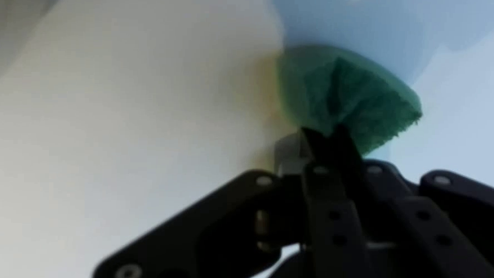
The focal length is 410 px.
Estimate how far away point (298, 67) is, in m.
0.156
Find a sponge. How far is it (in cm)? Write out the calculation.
Location: (373, 101)
Edge pixels: (277, 67), (409, 126)
Apparent span = sqrt((409 - 277)^2 + (126 - 67)^2) = 145 px
Actual span ≈ 5.8 cm
Distance from the camera = focal length * actual span / apparent span = 410 * 5.8 / 145 = 16.4 cm
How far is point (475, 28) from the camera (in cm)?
17.4
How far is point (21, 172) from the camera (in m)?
0.168
